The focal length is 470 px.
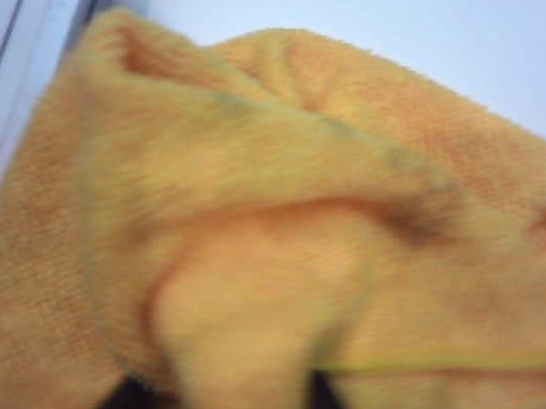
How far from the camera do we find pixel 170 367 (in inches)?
3.71

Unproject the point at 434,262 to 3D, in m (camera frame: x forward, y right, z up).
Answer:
(0.114, 0.039, -0.014)

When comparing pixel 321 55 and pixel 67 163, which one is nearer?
pixel 67 163

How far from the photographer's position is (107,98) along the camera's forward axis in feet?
0.304

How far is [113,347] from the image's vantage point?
0.309 ft

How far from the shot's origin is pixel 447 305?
0.115m

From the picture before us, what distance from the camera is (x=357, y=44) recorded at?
0.134 meters

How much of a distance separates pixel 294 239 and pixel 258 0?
0.073 m

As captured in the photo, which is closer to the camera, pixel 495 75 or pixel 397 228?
pixel 397 228

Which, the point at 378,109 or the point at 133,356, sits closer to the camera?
the point at 133,356

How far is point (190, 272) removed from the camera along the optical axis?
9.7cm

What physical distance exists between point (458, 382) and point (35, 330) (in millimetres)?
97

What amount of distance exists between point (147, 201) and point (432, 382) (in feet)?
0.259

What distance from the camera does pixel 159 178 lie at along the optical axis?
0.305 ft

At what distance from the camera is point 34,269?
0.098 meters

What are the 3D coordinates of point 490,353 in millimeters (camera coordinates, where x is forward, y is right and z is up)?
(116, 54, -37)

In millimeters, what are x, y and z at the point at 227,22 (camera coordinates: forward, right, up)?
(135, -13, 52)

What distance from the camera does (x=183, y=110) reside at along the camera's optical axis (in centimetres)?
9.6

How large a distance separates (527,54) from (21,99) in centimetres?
13.5

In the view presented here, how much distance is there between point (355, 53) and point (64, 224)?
0.265 feet

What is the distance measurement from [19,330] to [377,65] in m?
0.102
